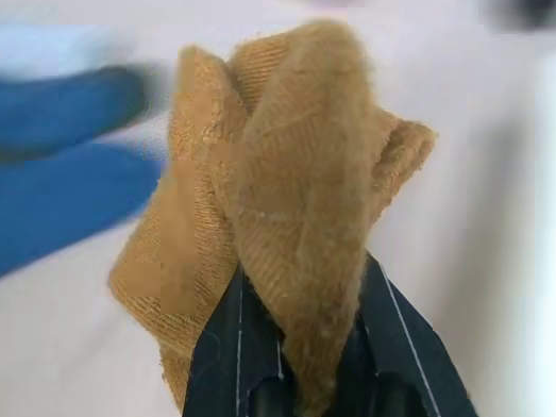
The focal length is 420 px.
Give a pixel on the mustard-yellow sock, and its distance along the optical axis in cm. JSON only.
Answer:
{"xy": [273, 244], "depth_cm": 6.4}

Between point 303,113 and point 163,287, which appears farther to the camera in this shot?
point 163,287

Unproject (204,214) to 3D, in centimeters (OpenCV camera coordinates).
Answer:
(-1.7, 0.1, 9.6)

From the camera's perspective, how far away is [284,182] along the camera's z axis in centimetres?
6.5

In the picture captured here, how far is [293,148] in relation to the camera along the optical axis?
0.216 ft

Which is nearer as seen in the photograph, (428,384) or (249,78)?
(428,384)

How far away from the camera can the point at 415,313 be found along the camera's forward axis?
6.6 cm

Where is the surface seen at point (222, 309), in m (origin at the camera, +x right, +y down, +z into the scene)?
(-0.008, 0.015, 0.064)

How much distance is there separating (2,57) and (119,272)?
0.346 m

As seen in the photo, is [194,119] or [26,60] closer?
[194,119]

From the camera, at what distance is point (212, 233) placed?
93 mm

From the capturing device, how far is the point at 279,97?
0.071 metres

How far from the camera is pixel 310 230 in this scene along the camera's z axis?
62 mm

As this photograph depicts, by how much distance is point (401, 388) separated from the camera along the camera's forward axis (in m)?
0.059

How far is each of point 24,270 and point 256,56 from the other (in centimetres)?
21.3

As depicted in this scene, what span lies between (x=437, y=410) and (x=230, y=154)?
6.0 cm

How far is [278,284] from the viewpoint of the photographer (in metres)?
0.063

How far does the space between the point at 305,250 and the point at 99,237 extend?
0.224 metres
